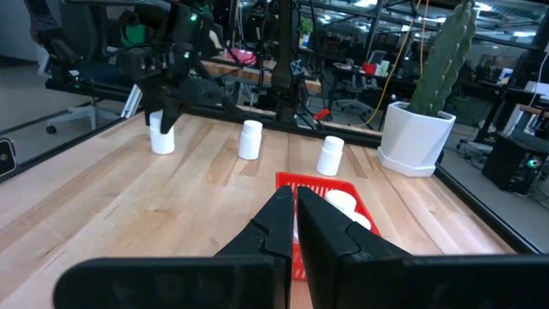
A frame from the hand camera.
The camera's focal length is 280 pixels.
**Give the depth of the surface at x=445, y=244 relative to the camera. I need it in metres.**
about 0.410 metres

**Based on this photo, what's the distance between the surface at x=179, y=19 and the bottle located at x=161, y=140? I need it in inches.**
about 7.9 inches

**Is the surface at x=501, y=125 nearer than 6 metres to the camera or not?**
yes

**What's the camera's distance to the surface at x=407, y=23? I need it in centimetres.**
about 381.4 centimetres

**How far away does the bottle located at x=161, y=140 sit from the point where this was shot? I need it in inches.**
about 19.6 inches

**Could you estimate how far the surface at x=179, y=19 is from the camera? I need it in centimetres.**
about 41.6 centimetres

